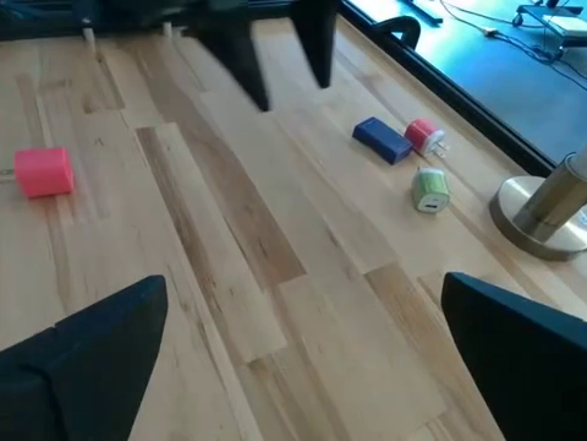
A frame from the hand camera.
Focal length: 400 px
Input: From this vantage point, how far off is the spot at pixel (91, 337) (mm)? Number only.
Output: 68
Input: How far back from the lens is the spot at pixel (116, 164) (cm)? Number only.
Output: 38.2
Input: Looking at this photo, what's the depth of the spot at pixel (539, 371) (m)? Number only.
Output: 0.076
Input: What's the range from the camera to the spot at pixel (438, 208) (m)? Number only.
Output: 0.404
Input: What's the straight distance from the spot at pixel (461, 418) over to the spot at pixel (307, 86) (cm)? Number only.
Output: 41.3
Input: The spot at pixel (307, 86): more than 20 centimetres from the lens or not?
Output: Yes.
